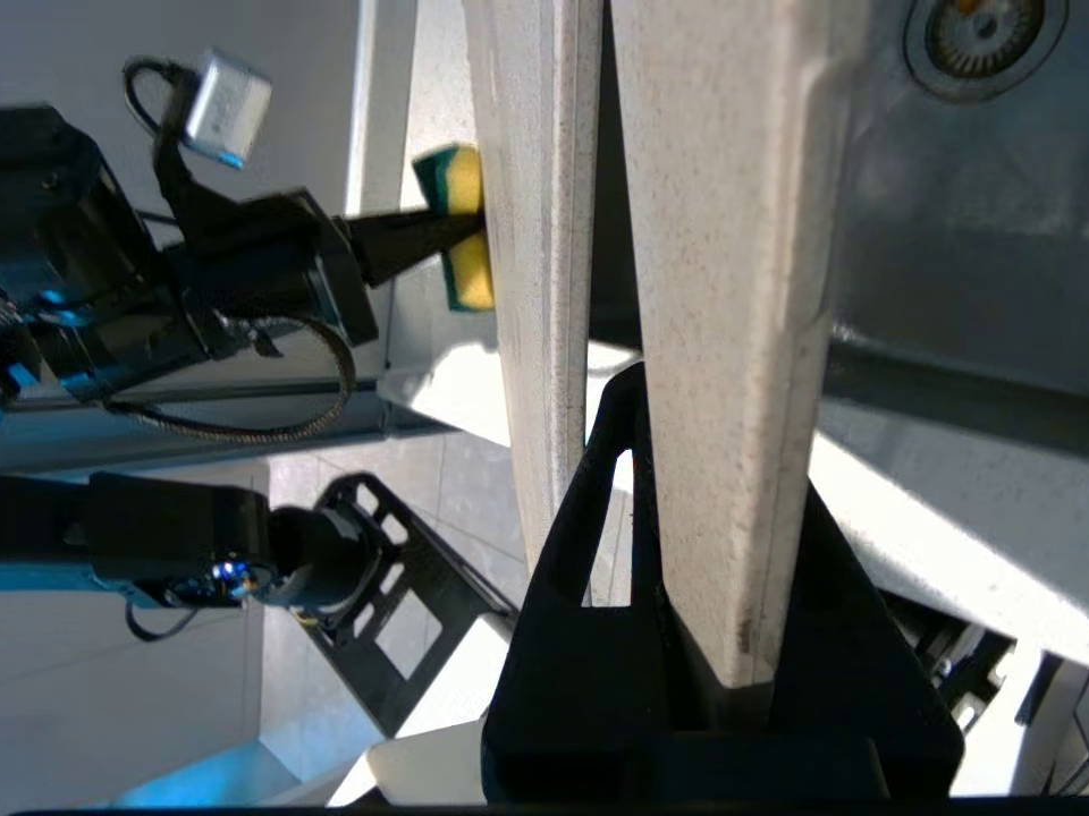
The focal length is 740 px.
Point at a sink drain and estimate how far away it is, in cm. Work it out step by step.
Location: (977, 41)
Opposite edges: (904, 51), (1050, 51)
Size in pixels = 1050 - 904 = 146 px
Physical size: about 10.3 cm
Depth = focal length * physical size / size in pixels = 740 * 10.3 / 146 = 52.2 cm
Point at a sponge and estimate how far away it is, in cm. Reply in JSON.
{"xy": [447, 168], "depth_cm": 40.0}
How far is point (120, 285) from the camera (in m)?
0.326
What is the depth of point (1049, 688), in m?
0.891
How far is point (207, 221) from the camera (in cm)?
35.3
